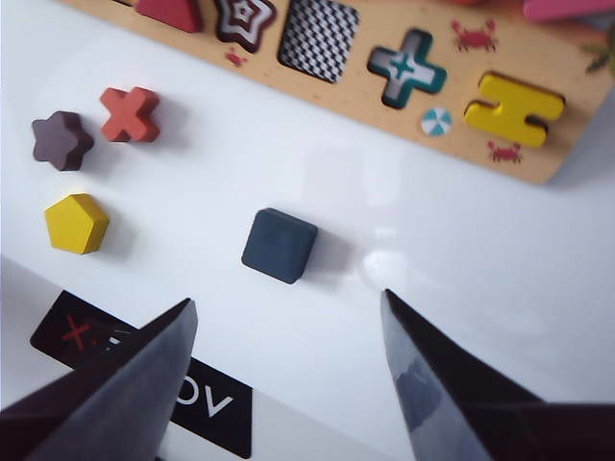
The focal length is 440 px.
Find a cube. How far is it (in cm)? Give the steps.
Location: (280, 245)
Endpoints: (249, 233), (309, 258)
Apparent size = sqrt((309 - 249)^2 + (258 - 233)^2) = 65 px
True size ≈ 3.4 cm
Distance = focal length * true size / apparent size = 440 * 3.4 / 65 = 23.0 cm
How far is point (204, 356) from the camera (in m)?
0.264
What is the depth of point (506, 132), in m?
0.185
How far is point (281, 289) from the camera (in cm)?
24.4
